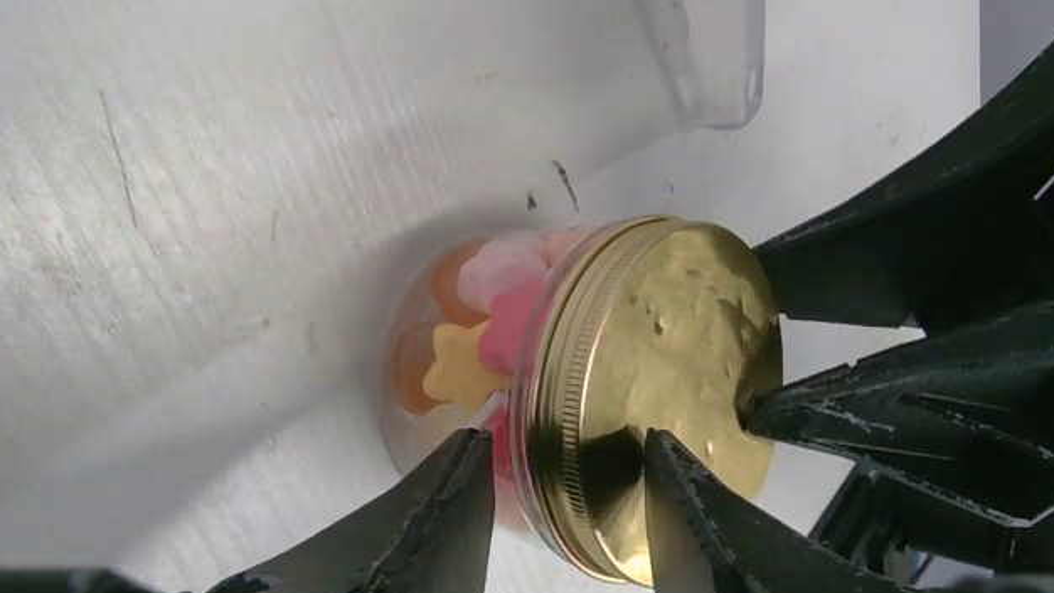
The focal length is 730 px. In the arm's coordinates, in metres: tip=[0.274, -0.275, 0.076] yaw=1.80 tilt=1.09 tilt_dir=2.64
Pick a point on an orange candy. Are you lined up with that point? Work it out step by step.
Orange candy: at (415, 344)
Going straight down, the gripper lands at: (568, 446)
Error right in the image ≈ -0.001 m
Error up in the image ≈ 0.018 m
Image right, in the arm's axes = (cos(yaw), sin(yaw)) = (cos(1.80), sin(1.80)) = (-0.227, 0.974)
Image up, in the arm's axes = (-sin(yaw), cos(yaw)) = (-0.974, -0.227)
Move = error right × image right + error up × image up = -0.001 × (-0.227, 0.974) + 0.018 × (-0.974, -0.227) = (-0.017, -0.005) m
New position = tip + move = (0.274, -0.275) + (-0.017, -0.005) = (0.257, -0.280) m
Distance to move = √((-0.017)² + (-0.005)²) = 0.018 m
Lined up (within 0.02 m)? 0.018 < 0.02, so yes
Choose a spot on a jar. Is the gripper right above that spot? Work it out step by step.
Jar: at (583, 336)
Going straight down, the gripper lands at: (568, 446)
Error right in the image ≈ -0.003 m
Error up in the image ≈ 0.023 m
Image right, in the arm's axes = (cos(yaw), sin(yaw)) = (cos(1.80), sin(1.80)) = (-0.227, 0.974)
Image up, in the arm's axes = (-sin(yaw), cos(yaw)) = (-0.974, -0.227)
Move = error right × image right + error up × image up = -0.003 × (-0.227, 0.974) + 0.023 × (-0.974, -0.227) = (-0.022, -0.008) m
New position = tip + move = (0.274, -0.275) + (-0.022, -0.008) = (0.252, -0.283) m
Distance to move = √((-0.022)² + (-0.008)²) = 0.023 m
Lined up (within 0.02 m)? 0.023 ≥ 0.02, so no
